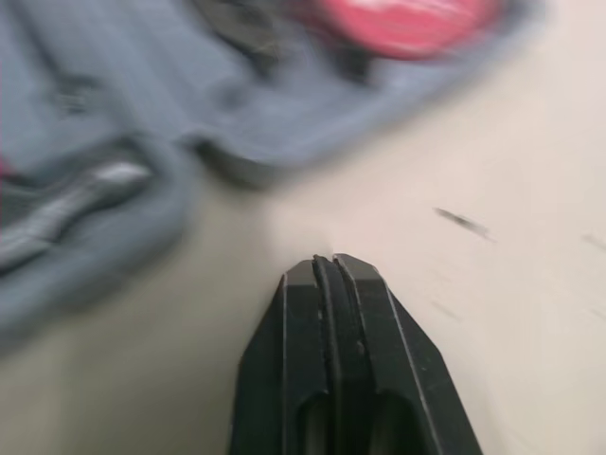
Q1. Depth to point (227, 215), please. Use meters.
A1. It's about 0.110 m away.

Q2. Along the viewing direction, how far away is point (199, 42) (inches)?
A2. Maybe 4.7 in.

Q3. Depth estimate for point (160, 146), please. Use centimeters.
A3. 9.5 cm or so.

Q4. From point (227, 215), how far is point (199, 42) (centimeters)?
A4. That's roughly 5.8 cm.

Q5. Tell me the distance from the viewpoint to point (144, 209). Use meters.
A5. The depth is 0.089 m.

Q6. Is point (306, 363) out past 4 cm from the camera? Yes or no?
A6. yes

